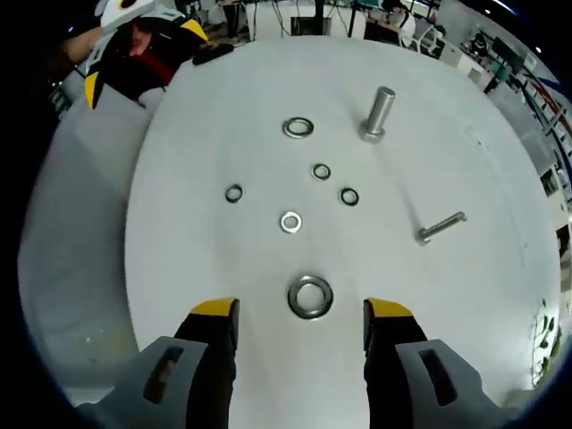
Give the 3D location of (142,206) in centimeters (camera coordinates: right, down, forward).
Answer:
(-17.1, -1.4, 16.7)

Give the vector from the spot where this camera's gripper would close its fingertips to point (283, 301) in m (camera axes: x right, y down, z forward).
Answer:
(-0.011, 0.001, 0.008)

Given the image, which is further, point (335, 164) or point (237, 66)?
point (237, 66)

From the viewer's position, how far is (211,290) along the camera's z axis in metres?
0.137

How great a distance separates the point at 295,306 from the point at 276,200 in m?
0.088

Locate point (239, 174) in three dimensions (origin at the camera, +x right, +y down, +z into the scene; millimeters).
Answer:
(-51, -42, 174)

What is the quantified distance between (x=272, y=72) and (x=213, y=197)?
0.796 ft

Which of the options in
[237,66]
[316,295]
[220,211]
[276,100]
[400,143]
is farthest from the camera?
[237,66]

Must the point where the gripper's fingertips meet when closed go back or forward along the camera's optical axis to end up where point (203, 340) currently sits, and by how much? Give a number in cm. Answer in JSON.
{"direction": "back", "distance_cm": 6.2}

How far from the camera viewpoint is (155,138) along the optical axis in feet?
0.672

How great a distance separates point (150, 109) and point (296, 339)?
1.389 feet

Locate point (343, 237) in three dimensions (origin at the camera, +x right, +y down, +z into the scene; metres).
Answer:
(0.042, 0.015, 0.151)

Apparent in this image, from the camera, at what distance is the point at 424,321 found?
0.120m

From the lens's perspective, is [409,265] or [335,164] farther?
[335,164]

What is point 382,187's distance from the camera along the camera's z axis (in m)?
0.166

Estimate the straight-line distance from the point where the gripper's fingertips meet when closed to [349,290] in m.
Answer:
0.042

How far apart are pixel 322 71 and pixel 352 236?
0.931ft

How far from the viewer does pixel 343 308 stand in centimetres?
13.0

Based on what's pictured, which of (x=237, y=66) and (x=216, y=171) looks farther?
(x=237, y=66)

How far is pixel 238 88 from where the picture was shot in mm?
232

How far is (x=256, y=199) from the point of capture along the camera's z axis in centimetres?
16.4

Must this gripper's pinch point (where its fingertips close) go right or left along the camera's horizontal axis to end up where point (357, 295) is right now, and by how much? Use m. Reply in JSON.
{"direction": "right", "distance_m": 0.047}

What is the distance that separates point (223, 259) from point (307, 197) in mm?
88

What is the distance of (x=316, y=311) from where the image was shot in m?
0.130

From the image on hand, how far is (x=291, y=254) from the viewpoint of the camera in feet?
0.481

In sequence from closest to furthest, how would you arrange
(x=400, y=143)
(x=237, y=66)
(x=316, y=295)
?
(x=316, y=295), (x=400, y=143), (x=237, y=66)

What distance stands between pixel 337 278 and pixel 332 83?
0.889ft
